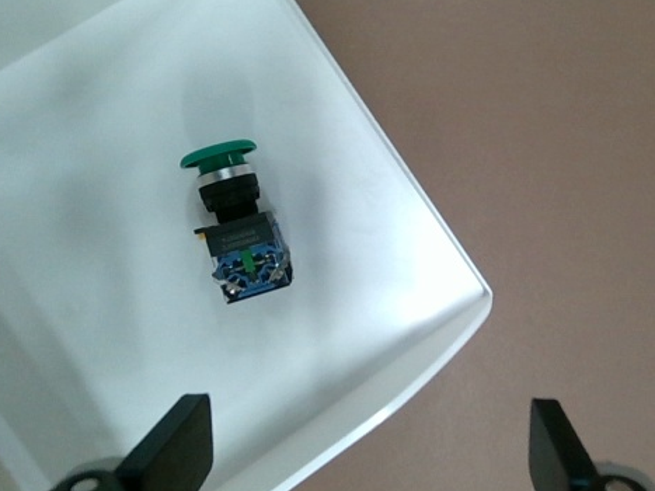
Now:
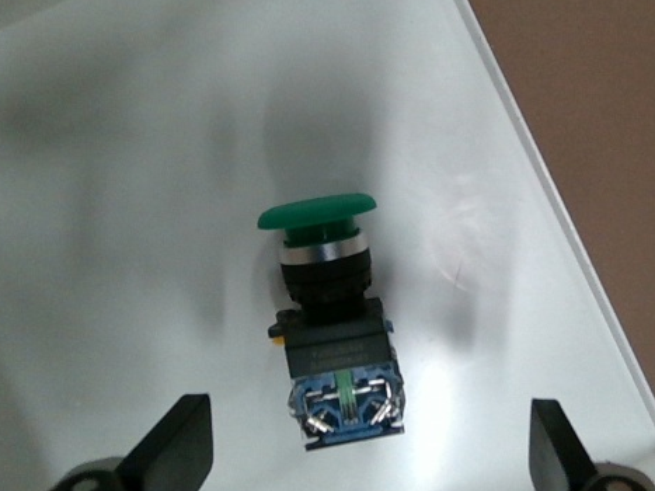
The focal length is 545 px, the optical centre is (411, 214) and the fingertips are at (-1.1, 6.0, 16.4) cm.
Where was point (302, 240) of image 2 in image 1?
[208, 169]
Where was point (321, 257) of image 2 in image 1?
[220, 177]
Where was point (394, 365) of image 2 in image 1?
[277, 242]
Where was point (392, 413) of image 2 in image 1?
[280, 274]
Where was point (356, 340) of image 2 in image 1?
[250, 227]
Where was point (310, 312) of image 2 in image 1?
[219, 214]
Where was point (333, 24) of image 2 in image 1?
[218, 45]
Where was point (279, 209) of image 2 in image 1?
[193, 154]
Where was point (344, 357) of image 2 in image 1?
[243, 239]
